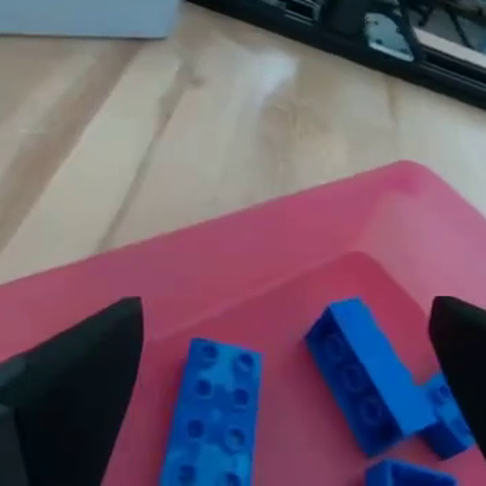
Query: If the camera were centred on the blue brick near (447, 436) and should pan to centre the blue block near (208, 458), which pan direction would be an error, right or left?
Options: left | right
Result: right
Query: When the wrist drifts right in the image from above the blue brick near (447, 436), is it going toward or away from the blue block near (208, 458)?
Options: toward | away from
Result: away from
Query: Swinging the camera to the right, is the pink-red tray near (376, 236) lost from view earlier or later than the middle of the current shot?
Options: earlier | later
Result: later
